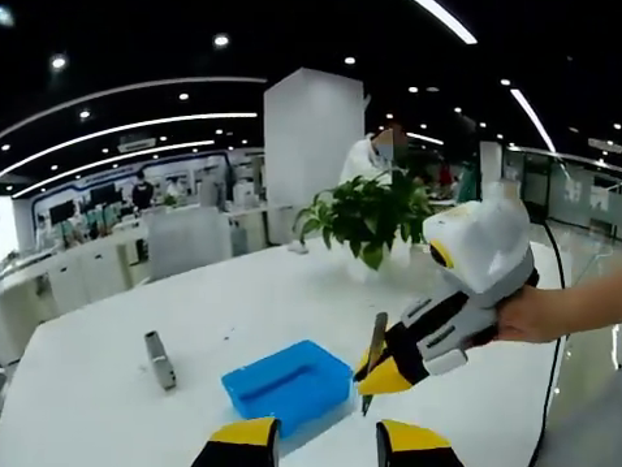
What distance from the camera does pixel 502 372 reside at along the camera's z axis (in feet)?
1.17

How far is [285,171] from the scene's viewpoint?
3348 mm

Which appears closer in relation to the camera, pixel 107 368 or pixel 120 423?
pixel 120 423

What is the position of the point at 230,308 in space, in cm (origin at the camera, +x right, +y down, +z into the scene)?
(-21.4, 19.3, 68.6)

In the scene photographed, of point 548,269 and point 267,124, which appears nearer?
point 548,269

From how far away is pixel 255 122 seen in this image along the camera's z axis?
205.27 inches

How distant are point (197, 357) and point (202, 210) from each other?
1.22 metres

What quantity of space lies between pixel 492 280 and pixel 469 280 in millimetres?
17

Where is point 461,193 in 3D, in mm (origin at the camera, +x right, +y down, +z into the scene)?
(1010, -315, 1674)

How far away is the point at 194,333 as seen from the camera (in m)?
0.57

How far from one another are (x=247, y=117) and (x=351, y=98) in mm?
2462

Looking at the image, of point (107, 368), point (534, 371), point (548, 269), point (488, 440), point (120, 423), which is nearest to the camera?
point (488, 440)

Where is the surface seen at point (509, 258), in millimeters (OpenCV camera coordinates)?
(135, 11, 153)

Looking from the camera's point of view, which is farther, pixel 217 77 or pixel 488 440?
pixel 217 77

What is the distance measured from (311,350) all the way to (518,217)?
0.39 m

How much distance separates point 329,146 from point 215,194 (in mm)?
1439

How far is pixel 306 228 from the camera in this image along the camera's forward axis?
77.9cm

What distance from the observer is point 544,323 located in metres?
0.16

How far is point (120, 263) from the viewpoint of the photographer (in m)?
2.04

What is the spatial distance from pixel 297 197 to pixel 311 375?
289.3cm

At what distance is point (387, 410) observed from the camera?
330 mm

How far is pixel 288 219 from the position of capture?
11.041 ft

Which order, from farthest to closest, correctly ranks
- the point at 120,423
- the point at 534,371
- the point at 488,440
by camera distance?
the point at 534,371
the point at 120,423
the point at 488,440
